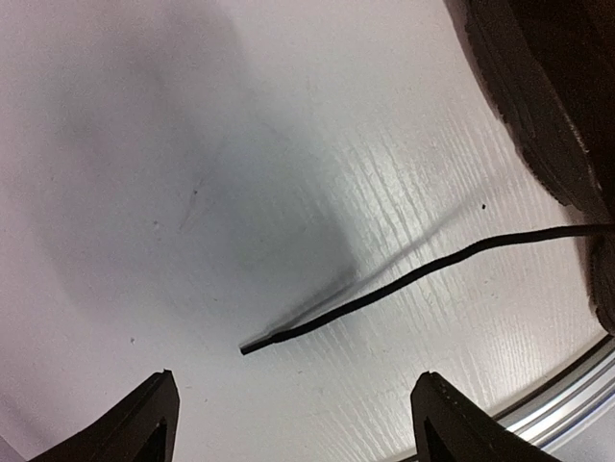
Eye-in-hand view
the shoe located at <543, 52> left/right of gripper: Right.
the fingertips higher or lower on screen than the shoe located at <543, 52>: Lower.
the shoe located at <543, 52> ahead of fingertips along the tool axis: 1.4 inches.
